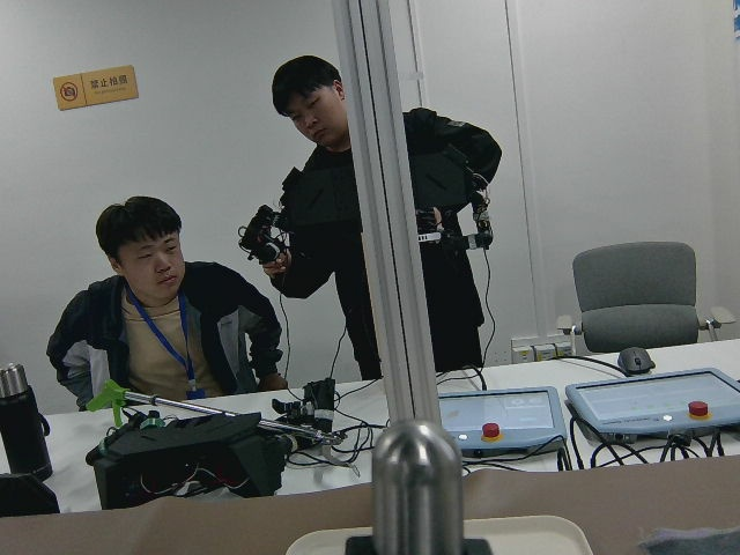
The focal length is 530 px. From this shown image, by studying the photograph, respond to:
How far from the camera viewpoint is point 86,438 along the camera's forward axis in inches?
50.17

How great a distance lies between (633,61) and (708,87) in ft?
1.196

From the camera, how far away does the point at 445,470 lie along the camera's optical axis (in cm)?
13.2

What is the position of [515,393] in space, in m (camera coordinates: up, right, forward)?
(-0.241, 0.293, 1.090)

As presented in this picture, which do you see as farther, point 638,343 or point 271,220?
point 638,343

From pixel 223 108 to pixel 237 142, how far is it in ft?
0.561

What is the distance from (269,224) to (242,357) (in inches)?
17.57

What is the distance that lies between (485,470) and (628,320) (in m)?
1.668

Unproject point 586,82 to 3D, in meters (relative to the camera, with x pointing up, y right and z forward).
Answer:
(0.879, 0.979, 2.430)

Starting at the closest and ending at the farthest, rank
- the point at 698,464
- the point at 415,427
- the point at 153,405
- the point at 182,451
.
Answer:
1. the point at 415,427
2. the point at 698,464
3. the point at 182,451
4. the point at 153,405

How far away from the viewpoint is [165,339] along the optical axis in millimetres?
1451

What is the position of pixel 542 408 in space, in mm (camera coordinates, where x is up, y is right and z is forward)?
(-250, 322, 1004)

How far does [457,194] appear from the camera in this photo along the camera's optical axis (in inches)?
47.28

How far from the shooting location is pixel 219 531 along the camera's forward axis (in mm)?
643

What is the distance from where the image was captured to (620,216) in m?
2.521

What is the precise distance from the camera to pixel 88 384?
4.915ft

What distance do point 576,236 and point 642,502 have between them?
211.9cm

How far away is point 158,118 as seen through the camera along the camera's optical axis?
2.554m

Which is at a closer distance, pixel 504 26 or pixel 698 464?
pixel 698 464

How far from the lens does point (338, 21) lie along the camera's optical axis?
572 millimetres

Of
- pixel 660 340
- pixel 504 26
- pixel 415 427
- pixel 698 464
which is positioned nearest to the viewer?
pixel 415 427

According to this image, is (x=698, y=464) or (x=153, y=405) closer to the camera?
(x=698, y=464)

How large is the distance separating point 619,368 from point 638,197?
156.2cm
